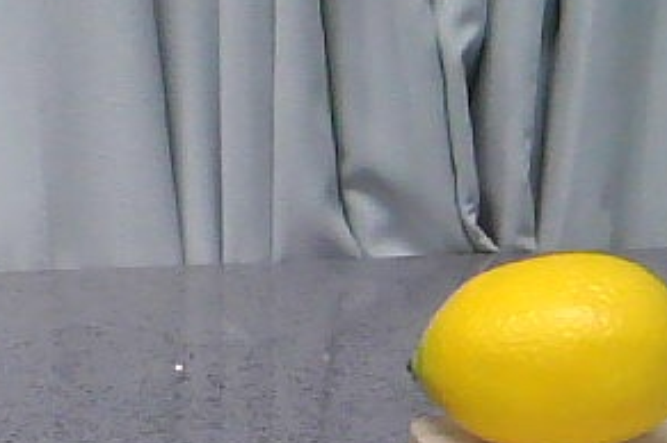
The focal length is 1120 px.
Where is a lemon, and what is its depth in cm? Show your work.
Pixel: (560, 355)
Edge pixels: (479, 437), (647, 269)
Apparent span = √((647 − 479)² + (437 − 269)²) = 238 px
Physical span ≈ 7.4 cm
Distance from the camera = focal length × physical span / apparent span = 1120 × 7.4 / 238 = 34.8 cm
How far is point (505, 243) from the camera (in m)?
0.733
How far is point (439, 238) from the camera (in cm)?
73.1
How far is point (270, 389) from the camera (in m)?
0.498
